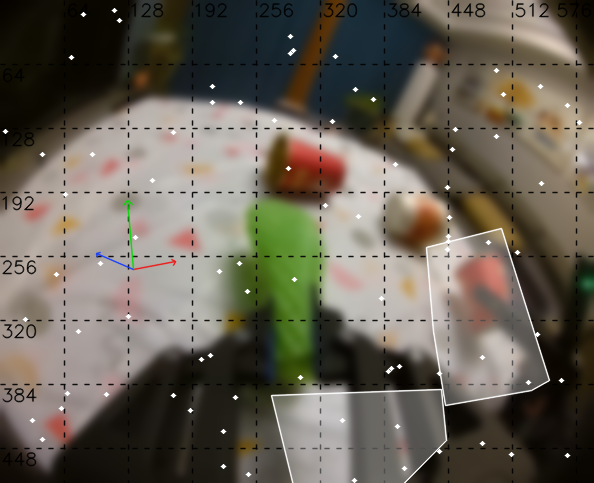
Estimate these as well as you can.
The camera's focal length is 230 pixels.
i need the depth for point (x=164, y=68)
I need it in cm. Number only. 135.6
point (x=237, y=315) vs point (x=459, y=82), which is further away point (x=459, y=82)
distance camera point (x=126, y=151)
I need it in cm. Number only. 22.2
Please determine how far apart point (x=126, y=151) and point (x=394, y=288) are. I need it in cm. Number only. 36.1
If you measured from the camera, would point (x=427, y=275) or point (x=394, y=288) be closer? point (x=394, y=288)
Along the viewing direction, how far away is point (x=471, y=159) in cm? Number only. 170.4
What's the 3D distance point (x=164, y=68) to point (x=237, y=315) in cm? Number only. 226.8
